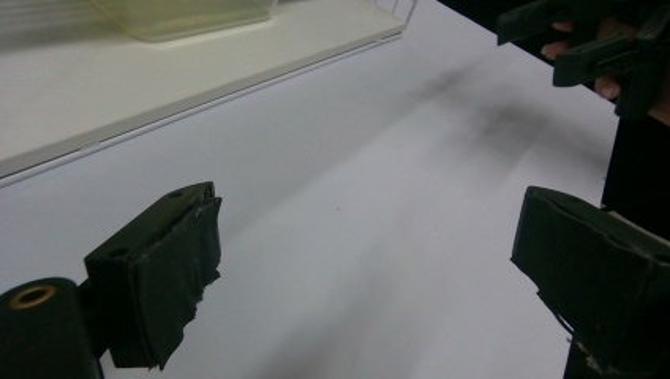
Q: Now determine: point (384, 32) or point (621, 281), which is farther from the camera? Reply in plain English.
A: I'd go with point (384, 32).
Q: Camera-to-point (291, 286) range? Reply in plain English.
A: Close to 16.3 centimetres.
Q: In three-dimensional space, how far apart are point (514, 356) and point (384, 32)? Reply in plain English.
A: 31.5 centimetres or so.
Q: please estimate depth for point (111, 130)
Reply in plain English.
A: Depth: 18.1 centimetres.
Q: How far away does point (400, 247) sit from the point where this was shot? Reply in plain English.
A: Somewhere near 19.7 centimetres.
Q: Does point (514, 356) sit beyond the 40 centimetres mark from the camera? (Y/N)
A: N
